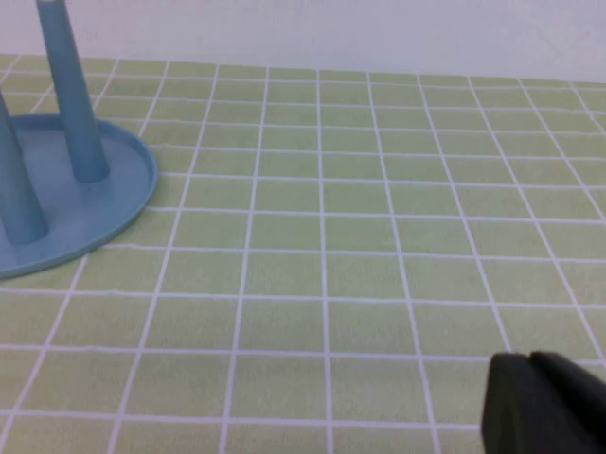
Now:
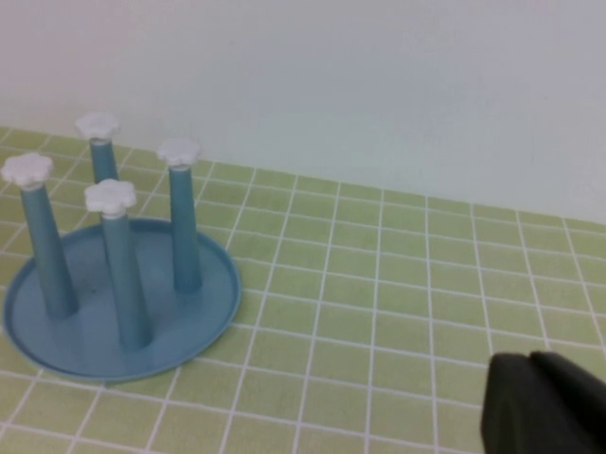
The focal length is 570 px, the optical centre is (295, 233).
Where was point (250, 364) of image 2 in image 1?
[175, 245]
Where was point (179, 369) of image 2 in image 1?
[85, 258]
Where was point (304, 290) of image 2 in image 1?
[236, 168]
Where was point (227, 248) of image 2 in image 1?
[140, 136]
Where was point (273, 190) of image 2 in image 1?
[191, 80]
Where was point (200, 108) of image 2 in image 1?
out of view
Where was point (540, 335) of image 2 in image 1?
[510, 183]
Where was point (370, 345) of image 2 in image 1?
[319, 212]
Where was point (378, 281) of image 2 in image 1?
[321, 152]
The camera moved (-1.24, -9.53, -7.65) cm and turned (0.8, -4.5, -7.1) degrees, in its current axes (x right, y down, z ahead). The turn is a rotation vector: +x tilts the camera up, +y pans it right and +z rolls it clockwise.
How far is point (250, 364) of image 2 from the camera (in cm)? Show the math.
In image 1: (175, 245)
Lens distortion: small
Without the rotation = (175, 245) rotated by (-0.8, 4.5, 7.1) degrees = (220, 241)
Disparity in y = 241 - 364 = -123 px
Pixels from centre = 241 - 233 = 8 px
Depth = (focal length * move down - pixels from centre * move ahead) / disparity = (570 * (-9.53) - 8 * (-7.65)) / (-123) = (-5432.1 - (-61.2)) / (-123) = -5370.9 / (-123) = 43.7 cm
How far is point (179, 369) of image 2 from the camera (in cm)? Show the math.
In image 1: (85, 258)
Lens distortion: small
Without the rotation = (85, 258) rotated by (-0.8, 4.5, 7.1) degrees = (132, 242)
Disparity in y = 242 - 369 = -127 px
Pixels from centre = 242 - 233 = 9 px
Depth = (focal length * move down - pixels from centre * move ahead) / disparity = (570 * (-9.53) - 9 * (-7.65)) / (-127) = (-5432.1 - (-68.85)) / (-127) = -5363.25 / (-127) = 42.2 cm
